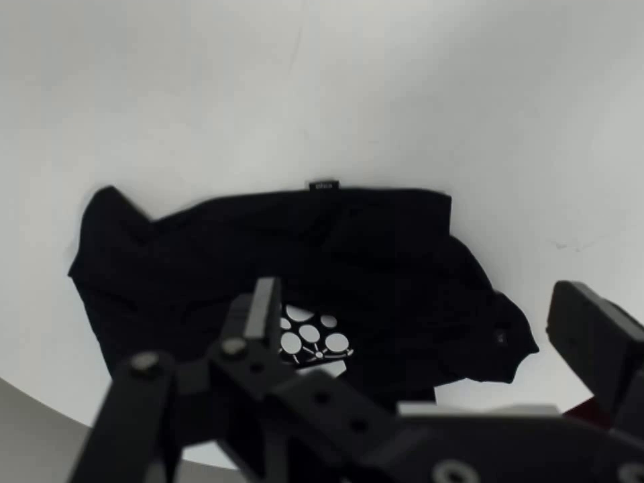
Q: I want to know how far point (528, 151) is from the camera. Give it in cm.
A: 38.3 cm
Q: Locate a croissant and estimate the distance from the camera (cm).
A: not visible
